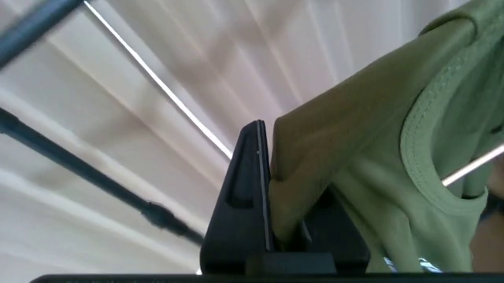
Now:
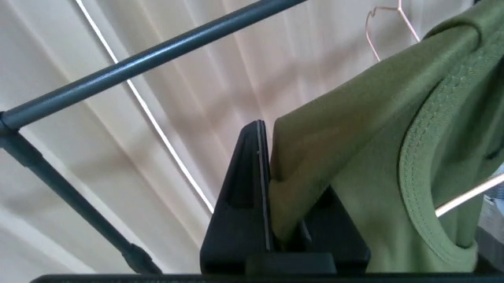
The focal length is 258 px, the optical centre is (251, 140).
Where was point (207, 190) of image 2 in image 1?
[223, 138]
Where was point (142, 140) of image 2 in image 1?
[145, 97]
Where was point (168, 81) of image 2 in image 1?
[157, 24]
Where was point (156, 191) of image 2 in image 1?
[173, 149]
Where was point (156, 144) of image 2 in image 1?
[160, 98]
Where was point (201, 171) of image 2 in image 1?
[215, 122]
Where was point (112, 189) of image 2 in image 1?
[128, 152]
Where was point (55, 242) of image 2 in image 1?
[90, 209]
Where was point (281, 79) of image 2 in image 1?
[287, 1]
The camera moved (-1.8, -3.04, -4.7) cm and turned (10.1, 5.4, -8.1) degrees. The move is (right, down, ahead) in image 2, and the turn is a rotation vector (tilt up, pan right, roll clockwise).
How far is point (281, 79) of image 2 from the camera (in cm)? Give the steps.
In image 1: (287, 1)
Lens distortion: small
Without the rotation = (287, 1) rotated by (-10.1, -5.4, 8.1) degrees = (275, 60)
Shift in y = 60 − 79 = -19 px
Pixels from centre = 60 − 140 = -80 px
Depth = (focal length × move down − pixels from centre × move ahead) ÷ shift = (258 × (-3.04) − (-80) × (-4.7)) ÷ (-19) = (-784.32 − 376) ÷ (-19) = -1160.32 ÷ (-19) = 61.1 cm
